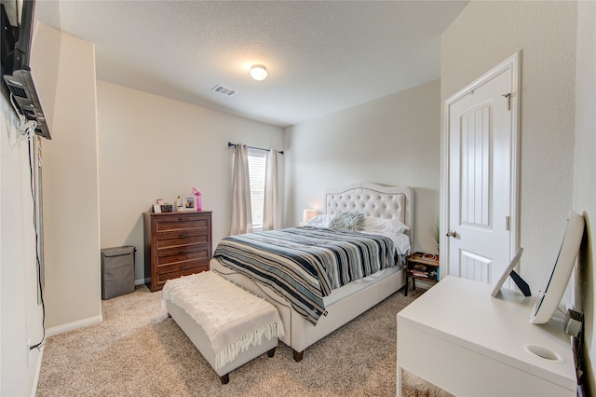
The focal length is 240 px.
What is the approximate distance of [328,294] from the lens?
77.4 inches

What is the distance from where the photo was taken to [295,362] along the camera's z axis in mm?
1849

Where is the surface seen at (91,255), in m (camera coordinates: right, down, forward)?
(-2.07, 0.58, 2.39)

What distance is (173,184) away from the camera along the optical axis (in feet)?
12.5

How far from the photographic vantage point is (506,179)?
5.07 feet

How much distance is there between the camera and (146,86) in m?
3.31

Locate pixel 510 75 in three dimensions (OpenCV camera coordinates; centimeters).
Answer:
(136, -79, 152)

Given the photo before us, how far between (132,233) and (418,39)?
14.1 ft

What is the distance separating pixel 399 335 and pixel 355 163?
3366mm

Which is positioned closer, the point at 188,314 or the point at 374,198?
the point at 188,314

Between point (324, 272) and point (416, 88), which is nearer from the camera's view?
point (324, 272)

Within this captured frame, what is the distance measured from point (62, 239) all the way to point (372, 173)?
3.89m

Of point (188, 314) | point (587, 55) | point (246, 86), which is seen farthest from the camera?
point (246, 86)

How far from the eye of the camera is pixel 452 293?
127 cm

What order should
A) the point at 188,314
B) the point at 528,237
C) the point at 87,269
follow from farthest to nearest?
the point at 87,269, the point at 188,314, the point at 528,237

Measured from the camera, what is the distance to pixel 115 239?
3.32 meters

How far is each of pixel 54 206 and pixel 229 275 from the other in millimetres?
1729

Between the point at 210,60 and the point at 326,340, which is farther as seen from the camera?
the point at 210,60

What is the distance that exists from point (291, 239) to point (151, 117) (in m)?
2.83

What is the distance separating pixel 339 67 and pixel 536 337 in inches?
113

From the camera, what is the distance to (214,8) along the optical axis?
6.35 ft

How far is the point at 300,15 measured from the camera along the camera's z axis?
2.01 metres

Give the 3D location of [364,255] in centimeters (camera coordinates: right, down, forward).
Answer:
(70, 60, 251)
